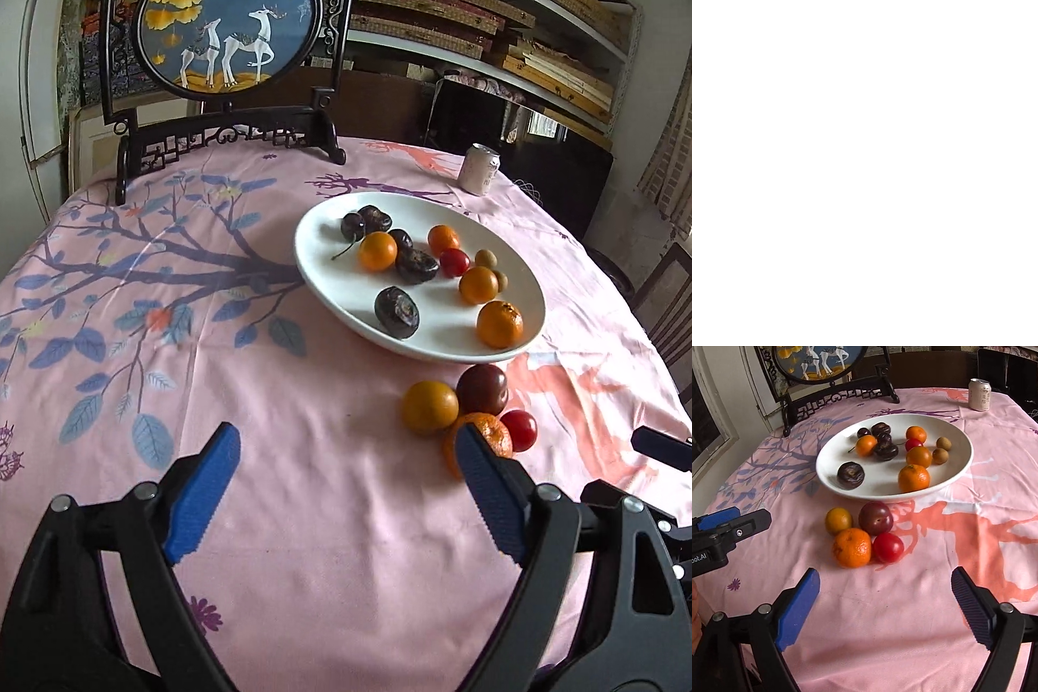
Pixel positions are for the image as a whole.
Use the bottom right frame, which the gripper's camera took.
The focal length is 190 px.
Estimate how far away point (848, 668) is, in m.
0.129
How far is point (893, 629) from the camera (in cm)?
15.5
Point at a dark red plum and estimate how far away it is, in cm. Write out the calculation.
Location: (875, 518)
Edges: (858, 519), (893, 519)
Apparent size = 893 - 858 = 35 px
Real size ≈ 3.8 cm
Depth = focal length × real size / apparent size = 190 × 3.8 / 35 = 20.6 cm
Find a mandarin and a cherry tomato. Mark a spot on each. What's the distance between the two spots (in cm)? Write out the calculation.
Mandarin: at (852, 547), depth ≈ 18.3 cm
Cherry tomato: at (888, 547), depth ≈ 18.6 cm
Difference in the image plane ≈ 3.6 cm
Depth difference = 18.6 - 18.3 = 0.3 cm
Total distance = √(difference in the image plane² + depth difference²) = √(3.6² + 0.3²) = 3.6 cm
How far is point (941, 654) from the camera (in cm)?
12.8
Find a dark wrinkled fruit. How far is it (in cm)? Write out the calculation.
Location: (850, 476)
Edges: (838, 481), (863, 469)
Apparent size = √((863 - 838)² + (481 - 469)²) = 28 px
Real size ≈ 4.1 cm
Depth = focal length × real size / apparent size = 190 × 4.1 / 28 = 27.8 cm
